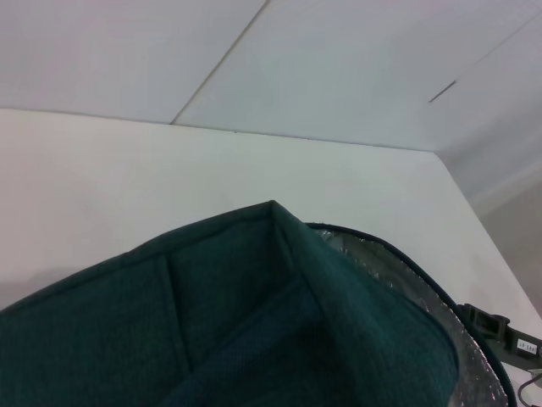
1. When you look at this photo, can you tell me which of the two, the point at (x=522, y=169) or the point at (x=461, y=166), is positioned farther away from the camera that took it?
the point at (x=522, y=169)
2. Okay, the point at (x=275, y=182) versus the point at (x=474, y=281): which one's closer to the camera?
the point at (x=275, y=182)
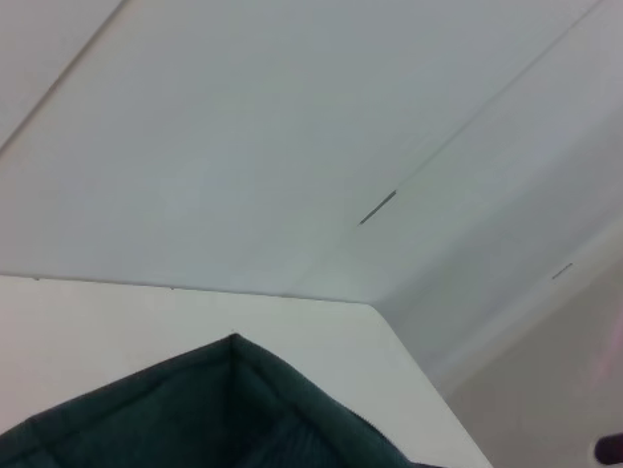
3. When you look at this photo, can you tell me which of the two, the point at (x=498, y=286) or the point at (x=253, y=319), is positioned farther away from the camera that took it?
the point at (x=498, y=286)
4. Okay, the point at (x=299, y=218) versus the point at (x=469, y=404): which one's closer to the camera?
the point at (x=299, y=218)
